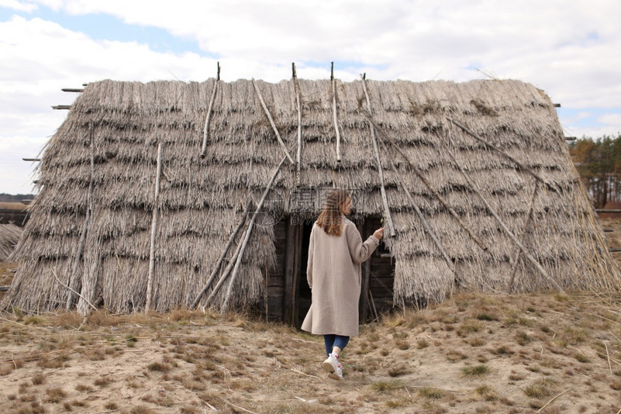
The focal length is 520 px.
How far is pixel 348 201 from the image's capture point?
213 inches

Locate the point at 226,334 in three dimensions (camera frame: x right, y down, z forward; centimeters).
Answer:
(-111, 168, 691)

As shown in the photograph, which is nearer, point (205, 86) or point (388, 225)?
point (388, 225)

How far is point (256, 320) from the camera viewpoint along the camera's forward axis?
8.30 m

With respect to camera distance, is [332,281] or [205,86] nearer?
[332,281]

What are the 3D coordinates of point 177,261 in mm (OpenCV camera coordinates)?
(-2098, 865, 8276)

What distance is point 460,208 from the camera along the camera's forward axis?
30.0 feet

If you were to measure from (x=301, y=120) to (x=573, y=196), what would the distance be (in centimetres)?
516

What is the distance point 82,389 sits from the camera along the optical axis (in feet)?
14.9

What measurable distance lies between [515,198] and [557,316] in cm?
288

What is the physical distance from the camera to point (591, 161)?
30.3 meters

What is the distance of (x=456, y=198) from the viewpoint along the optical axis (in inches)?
364

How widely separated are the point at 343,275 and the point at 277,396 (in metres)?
1.33

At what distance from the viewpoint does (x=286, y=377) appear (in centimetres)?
552

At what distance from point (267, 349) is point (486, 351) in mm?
2610

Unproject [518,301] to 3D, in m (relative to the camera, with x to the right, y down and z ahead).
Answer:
(3.01, 1.37, 7.62)

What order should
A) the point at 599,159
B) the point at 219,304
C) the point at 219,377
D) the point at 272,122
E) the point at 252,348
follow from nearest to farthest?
the point at 219,377
the point at 252,348
the point at 219,304
the point at 272,122
the point at 599,159

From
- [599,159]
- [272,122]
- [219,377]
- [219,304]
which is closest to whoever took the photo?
[219,377]

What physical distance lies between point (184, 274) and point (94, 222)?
1.82 metres

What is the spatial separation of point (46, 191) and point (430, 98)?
24.5 ft

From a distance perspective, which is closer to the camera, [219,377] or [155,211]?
[219,377]

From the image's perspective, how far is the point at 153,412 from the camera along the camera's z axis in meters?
4.24

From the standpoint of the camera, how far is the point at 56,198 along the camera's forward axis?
8702 mm
